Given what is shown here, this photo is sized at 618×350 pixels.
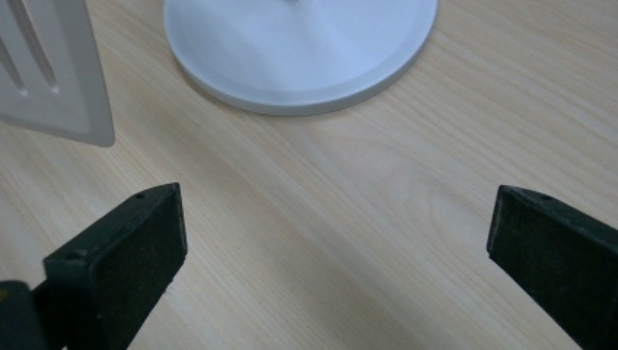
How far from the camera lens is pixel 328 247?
18.2cm

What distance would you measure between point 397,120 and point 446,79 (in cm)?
4.8

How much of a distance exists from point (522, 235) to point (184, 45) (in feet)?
0.761

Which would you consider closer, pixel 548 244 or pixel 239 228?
pixel 548 244

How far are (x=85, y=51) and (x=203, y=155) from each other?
0.345ft

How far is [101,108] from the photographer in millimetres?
121

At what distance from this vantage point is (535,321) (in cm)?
16.2

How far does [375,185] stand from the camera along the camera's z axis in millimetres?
193

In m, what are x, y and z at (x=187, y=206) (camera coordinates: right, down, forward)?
(-0.074, 0.019, 0.196)

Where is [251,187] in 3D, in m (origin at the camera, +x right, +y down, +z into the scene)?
(-0.035, 0.007, 0.197)

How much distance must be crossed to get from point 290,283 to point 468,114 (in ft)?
0.509

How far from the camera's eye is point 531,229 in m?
0.079

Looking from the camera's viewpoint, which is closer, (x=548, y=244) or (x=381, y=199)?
(x=548, y=244)

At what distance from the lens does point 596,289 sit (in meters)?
0.064

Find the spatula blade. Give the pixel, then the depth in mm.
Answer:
(51, 66), 110 mm

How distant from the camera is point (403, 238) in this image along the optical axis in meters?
0.181

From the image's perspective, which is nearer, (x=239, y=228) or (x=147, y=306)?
(x=147, y=306)

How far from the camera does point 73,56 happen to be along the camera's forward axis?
4.12 inches
